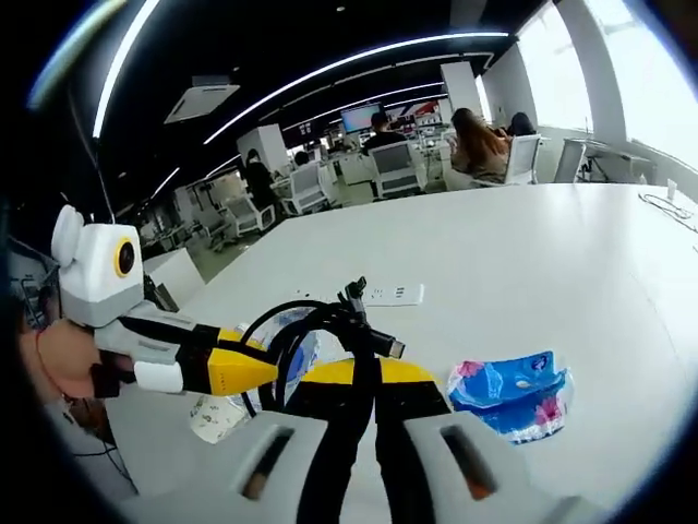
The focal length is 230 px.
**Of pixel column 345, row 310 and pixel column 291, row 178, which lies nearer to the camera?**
pixel column 345, row 310

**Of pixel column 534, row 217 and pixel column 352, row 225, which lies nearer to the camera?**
pixel column 534, row 217

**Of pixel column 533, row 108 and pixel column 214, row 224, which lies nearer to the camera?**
pixel column 533, row 108

